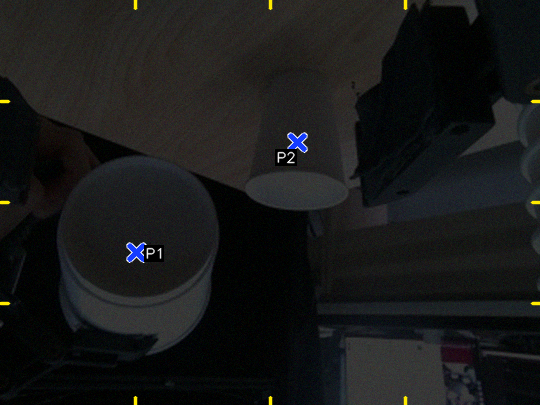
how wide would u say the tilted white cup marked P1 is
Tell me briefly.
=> 0.058 m or so.
